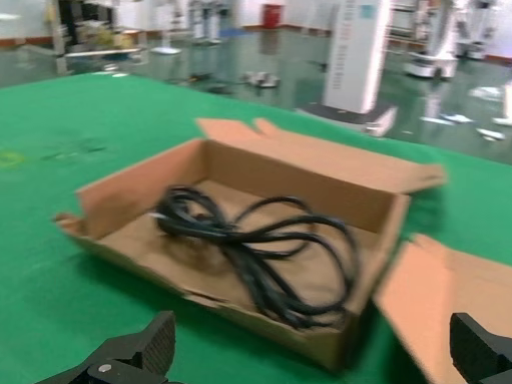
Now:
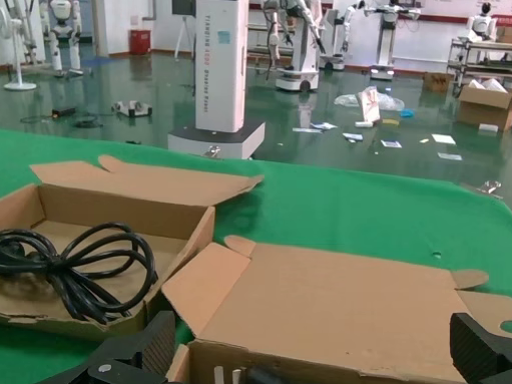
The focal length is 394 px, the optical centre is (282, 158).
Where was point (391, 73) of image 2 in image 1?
out of view
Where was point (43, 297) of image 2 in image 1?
[210, 269]
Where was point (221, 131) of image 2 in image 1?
[350, 111]
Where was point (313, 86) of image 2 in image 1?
[447, 74]
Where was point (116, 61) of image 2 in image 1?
[249, 33]
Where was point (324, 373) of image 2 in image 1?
out of view
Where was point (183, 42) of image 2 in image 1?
[313, 19]
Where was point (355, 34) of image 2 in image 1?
[503, 20]
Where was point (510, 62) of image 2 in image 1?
out of view
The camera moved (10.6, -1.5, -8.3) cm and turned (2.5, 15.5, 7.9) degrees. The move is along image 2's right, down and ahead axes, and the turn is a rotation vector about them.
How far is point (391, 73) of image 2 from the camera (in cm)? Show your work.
Match in image 1: out of view, so can't triangulate
Depth by eye ≈ 654.6 cm
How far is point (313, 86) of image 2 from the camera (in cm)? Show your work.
Match in image 1: (447, 74)
Lens distortion: small
Without the rotation = (447, 74) rotated by (-2.5, -15.5, -7.9) degrees = (321, 84)
Disparity in x = 321 − 313 = 8 px, too small to triangulate
Depth by eye ≈ 557.3 cm
